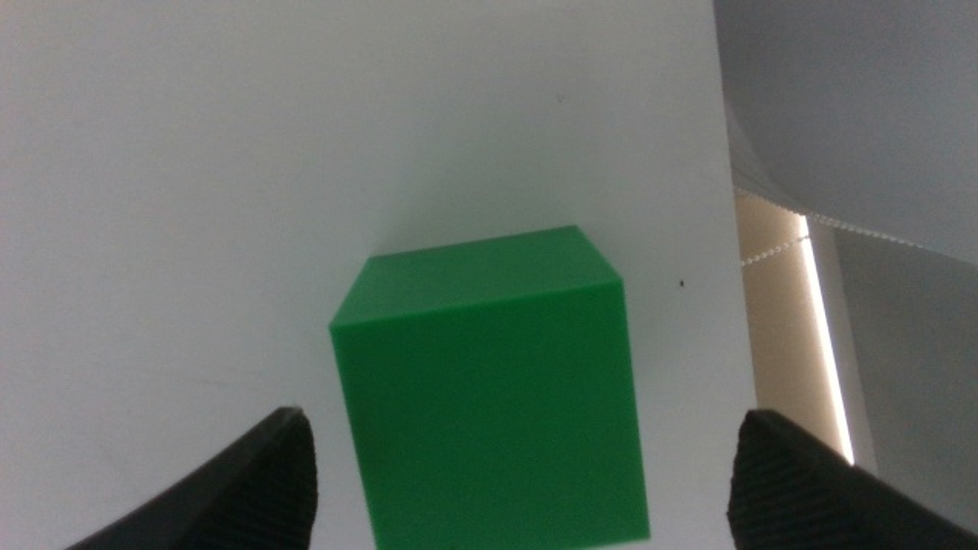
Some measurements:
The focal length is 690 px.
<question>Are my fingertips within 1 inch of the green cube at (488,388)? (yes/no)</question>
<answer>yes</answer>
